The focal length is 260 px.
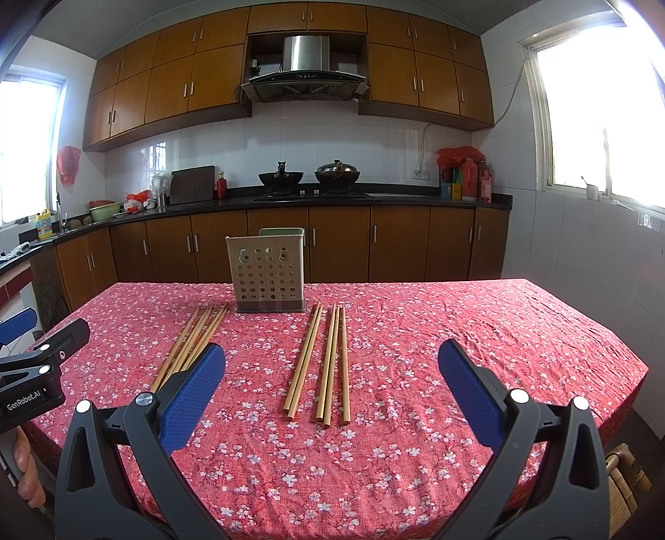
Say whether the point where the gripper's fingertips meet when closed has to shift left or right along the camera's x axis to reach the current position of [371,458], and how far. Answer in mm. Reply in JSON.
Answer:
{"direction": "right", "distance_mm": 35}

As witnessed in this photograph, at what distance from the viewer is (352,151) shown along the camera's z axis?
1.977 m

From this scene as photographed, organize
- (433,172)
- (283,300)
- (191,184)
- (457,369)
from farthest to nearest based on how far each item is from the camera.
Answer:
(433,172) > (191,184) > (283,300) > (457,369)

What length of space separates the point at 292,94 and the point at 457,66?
1408 mm

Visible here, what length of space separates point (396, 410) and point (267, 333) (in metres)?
0.236

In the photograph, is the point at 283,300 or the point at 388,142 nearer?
the point at 283,300

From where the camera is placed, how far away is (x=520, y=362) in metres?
0.289

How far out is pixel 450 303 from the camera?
49.9 centimetres

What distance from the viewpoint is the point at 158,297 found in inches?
19.69

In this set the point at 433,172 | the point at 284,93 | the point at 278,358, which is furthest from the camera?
the point at 433,172

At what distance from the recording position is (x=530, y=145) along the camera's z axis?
50.60 inches

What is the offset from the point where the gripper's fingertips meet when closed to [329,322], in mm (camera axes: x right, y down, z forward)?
(-6, 53, 307)

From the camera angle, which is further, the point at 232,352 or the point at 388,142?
the point at 388,142

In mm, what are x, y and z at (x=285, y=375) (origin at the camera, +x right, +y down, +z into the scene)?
(-60, 134, 304)

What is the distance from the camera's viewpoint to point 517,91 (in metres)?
1.219

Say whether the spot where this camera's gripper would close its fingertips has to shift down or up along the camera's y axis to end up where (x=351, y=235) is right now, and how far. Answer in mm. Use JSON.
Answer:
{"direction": "up", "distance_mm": 256}

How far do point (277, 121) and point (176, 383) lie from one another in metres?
2.207

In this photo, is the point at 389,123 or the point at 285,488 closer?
the point at 285,488

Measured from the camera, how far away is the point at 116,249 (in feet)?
4.696

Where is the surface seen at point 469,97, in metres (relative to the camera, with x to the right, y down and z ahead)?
(1.136, -1.430, 1.540)

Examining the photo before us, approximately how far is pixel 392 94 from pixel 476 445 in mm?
1992

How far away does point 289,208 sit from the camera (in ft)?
4.966

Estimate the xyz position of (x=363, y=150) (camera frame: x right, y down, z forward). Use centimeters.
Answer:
(26.3, -100.0, 198.3)

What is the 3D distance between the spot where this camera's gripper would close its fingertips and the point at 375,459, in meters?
0.155

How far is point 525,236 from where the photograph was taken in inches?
59.87

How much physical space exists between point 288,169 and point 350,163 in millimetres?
518

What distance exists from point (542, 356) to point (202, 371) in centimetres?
44.8
